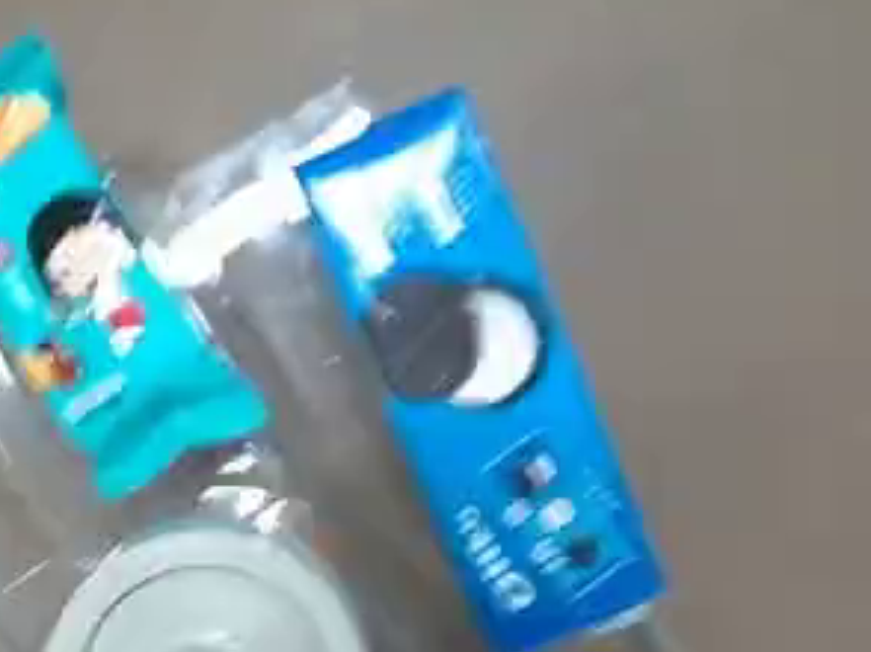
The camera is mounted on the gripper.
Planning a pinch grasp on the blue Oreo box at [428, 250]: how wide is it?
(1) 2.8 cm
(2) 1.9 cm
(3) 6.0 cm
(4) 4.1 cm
(3)
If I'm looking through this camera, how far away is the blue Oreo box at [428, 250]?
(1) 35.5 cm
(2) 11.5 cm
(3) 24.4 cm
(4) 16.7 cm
(1)
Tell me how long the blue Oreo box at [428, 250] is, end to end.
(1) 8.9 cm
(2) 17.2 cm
(2)
